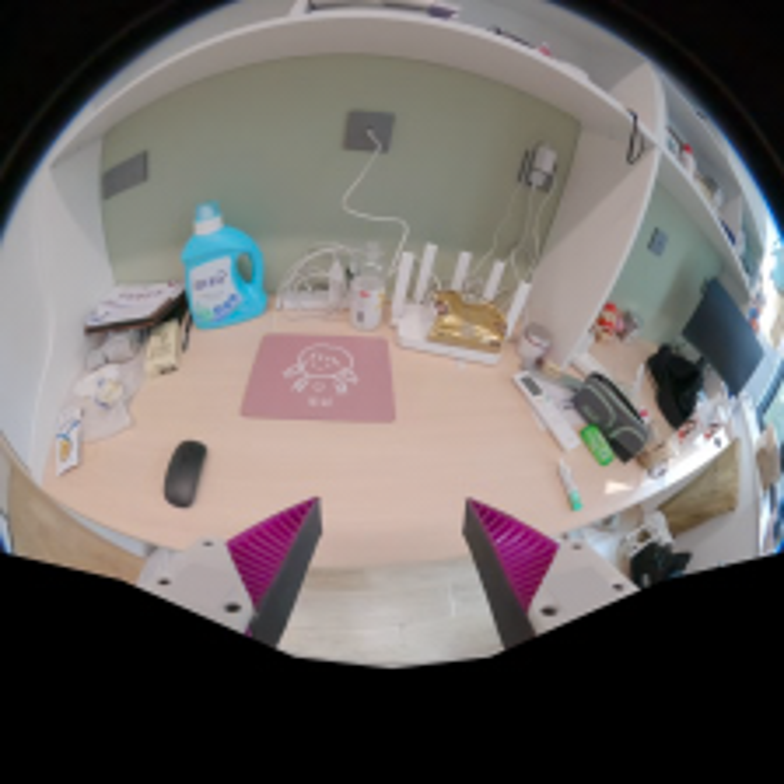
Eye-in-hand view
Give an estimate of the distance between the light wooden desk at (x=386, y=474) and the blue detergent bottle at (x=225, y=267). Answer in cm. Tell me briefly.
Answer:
Looks like 48.5 cm.
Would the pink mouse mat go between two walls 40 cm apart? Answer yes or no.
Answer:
Yes
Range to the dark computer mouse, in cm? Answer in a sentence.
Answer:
It's roughly 35.5 cm from the lens.
